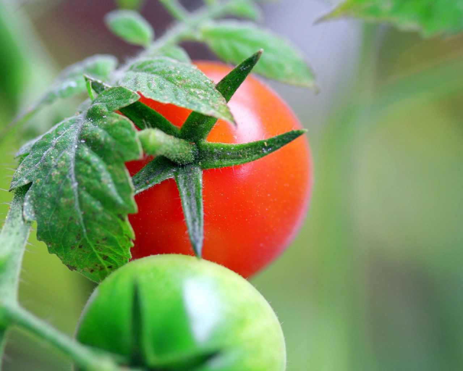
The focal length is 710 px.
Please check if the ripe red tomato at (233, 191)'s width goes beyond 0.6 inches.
Yes.
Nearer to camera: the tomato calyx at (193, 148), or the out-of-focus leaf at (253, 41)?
The tomato calyx.
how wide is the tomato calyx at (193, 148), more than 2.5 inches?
No.
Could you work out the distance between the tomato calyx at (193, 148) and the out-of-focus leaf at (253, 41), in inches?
2 inches.
